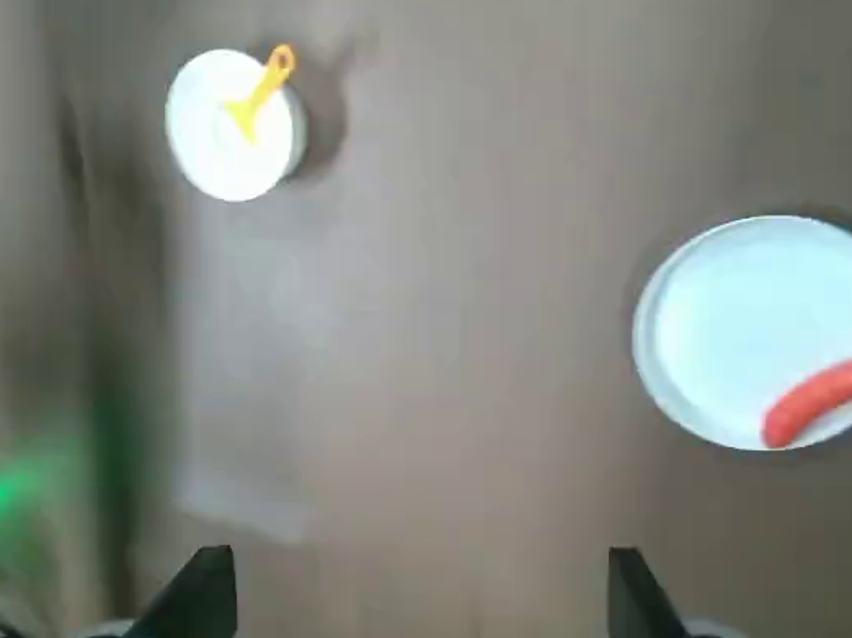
What distance lies between the plate at 764,301 and the tips of the gripper?
A: 0.731 m
B: 1.325 m
C: 0.404 m
D: 2.402 m
C
